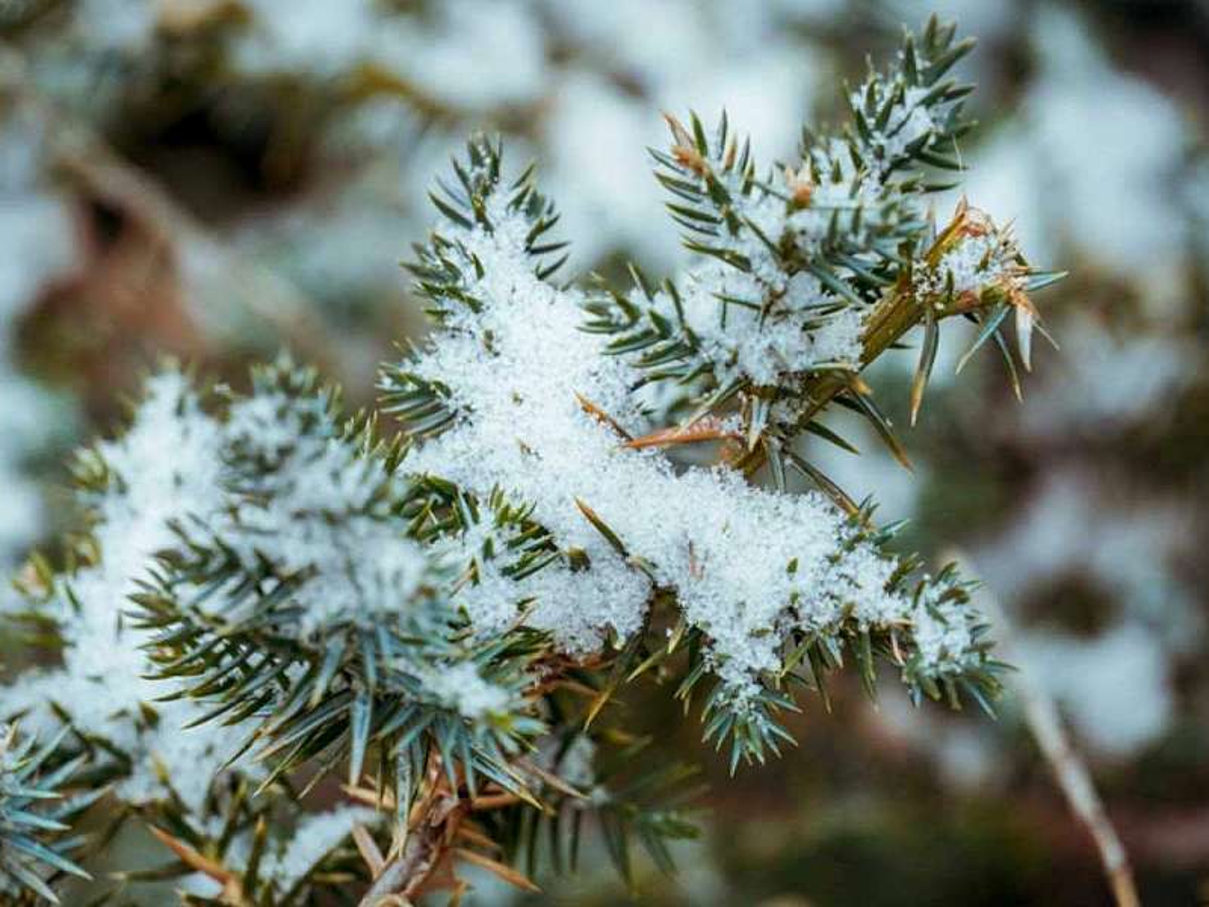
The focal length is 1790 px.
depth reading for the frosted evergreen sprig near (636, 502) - 9 in
